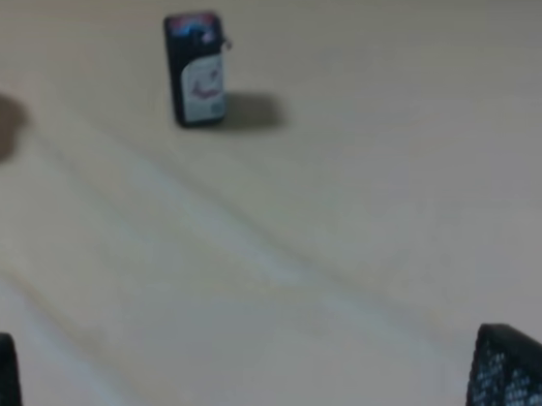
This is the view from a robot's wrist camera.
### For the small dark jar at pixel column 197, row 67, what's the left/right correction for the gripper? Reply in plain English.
12 millimetres to the left.

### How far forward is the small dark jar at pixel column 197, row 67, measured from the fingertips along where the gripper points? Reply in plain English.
The small dark jar at pixel column 197, row 67: 378 millimetres.

